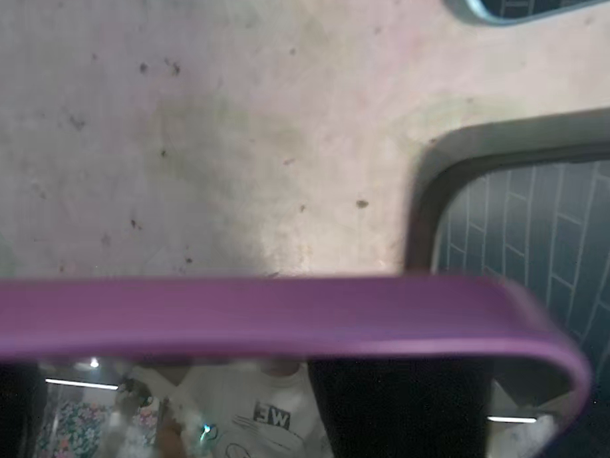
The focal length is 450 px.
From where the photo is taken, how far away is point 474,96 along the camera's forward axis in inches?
4.39

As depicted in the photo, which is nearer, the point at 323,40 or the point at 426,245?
the point at 323,40

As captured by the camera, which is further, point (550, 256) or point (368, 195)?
point (550, 256)

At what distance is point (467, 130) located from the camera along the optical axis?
114 millimetres

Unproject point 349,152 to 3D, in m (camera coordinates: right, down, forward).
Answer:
(0.008, -0.016, 0.104)

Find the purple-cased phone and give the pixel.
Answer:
[191,319]

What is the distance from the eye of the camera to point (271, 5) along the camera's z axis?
0.086 meters

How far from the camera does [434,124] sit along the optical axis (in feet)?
0.361

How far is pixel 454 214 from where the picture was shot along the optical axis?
11.9cm

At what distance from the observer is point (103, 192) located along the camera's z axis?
0.084 meters

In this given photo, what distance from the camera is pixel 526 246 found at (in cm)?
13.1

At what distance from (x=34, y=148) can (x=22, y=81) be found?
0.039ft

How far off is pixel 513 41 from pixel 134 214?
0.089 meters

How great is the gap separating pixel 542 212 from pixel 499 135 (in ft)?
0.078

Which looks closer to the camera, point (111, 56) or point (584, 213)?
point (111, 56)

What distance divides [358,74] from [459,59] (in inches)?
0.90

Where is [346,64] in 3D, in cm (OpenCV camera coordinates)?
(0.7, -3.2, 9.6)

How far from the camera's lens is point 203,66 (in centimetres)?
8.4
